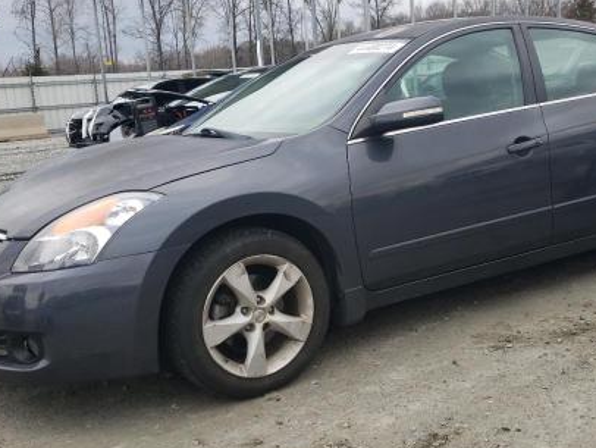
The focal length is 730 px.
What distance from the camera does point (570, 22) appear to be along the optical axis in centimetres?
428

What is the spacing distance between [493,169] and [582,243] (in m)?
0.85

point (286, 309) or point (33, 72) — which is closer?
point (286, 309)

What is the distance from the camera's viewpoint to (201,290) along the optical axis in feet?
9.64

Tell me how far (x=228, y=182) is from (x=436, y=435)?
1306 mm

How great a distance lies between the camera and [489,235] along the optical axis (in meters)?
3.64

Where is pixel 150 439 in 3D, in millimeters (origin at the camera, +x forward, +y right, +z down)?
(2864, -569, 837)

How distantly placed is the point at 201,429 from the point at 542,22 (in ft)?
9.63

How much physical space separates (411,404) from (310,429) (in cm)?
44

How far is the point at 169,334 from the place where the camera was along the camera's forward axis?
117 inches

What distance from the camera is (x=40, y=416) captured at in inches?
124

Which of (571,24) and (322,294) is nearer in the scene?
(322,294)

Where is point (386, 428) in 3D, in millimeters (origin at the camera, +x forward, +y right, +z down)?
(2753, 340, 781)

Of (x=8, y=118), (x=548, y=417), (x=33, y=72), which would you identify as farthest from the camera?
(x=33, y=72)

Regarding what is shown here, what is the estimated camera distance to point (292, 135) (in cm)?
337

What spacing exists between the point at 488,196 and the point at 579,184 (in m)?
0.69

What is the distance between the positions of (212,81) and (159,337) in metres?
8.98

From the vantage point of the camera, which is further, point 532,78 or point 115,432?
point 532,78

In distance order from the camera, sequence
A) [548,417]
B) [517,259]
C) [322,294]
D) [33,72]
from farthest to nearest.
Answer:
1. [33,72]
2. [517,259]
3. [322,294]
4. [548,417]

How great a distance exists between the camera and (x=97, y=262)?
282 centimetres

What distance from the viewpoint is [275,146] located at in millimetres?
3266

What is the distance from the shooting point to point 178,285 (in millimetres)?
2945

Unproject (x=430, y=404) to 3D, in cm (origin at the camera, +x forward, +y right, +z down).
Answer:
(291, 54, 73)
